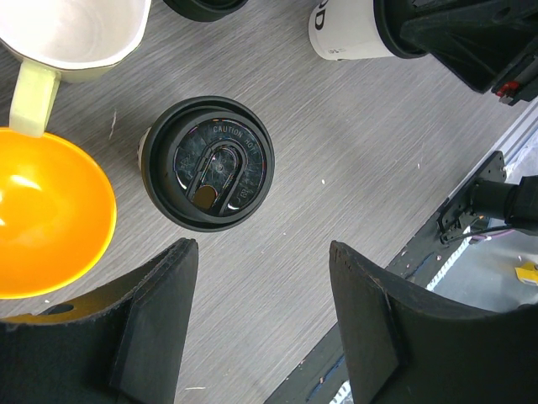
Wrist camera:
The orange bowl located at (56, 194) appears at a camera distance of 0.246 m.
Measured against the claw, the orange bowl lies left.
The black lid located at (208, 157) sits 0.076 m from the gripper's fingertips.
